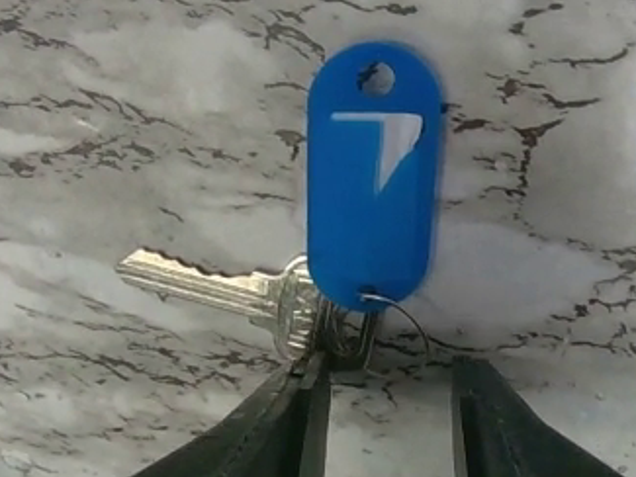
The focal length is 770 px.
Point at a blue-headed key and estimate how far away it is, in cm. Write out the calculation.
Location: (374, 102)
Edges: (374, 43), (374, 309)
Apparent span = 309 - 43 = 266 px
Real span ≈ 4.7 cm
Depth = focal length × real span / apparent span = 770 × 4.7 / 266 = 13.6 cm
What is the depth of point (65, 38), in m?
0.132
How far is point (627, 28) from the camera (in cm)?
11.9
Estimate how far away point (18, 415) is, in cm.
17.6
